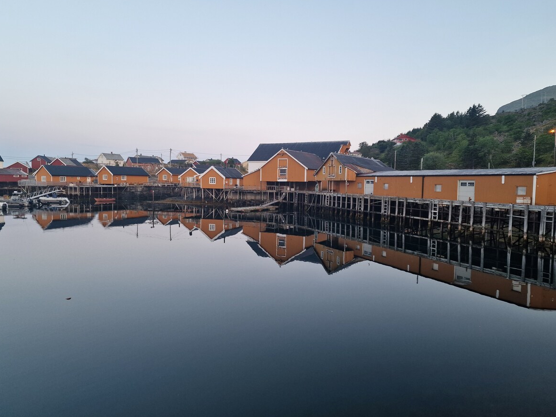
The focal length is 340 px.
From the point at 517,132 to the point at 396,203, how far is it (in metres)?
38.7

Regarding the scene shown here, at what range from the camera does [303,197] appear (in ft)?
137

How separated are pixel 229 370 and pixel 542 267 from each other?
48.4 feet

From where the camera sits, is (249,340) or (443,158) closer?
(249,340)

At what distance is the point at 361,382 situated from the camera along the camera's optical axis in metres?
6.77

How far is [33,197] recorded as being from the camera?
45853 millimetres

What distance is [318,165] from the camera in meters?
43.0

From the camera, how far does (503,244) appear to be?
764 inches

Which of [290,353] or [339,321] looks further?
[339,321]

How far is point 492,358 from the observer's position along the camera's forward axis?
7685 millimetres

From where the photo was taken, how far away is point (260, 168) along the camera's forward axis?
43.0 metres

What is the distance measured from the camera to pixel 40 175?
2052 inches

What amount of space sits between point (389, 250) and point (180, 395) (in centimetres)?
1531

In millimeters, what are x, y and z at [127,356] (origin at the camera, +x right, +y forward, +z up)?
(-3400, 7676, -3344)

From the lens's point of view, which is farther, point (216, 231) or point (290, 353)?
point (216, 231)

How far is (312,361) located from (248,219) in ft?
87.8

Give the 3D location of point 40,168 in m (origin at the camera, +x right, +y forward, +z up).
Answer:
(-36.16, 51.58, 6.12)

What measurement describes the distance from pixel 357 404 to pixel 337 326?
3314 millimetres

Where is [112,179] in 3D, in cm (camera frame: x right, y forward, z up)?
(-2701, 5517, 470)

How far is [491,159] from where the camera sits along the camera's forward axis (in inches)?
1738

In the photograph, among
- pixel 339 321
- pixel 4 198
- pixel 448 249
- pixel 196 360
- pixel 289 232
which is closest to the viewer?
pixel 196 360

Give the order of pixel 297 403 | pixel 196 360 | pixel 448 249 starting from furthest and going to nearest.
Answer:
pixel 448 249, pixel 196 360, pixel 297 403

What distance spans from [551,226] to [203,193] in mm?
40242
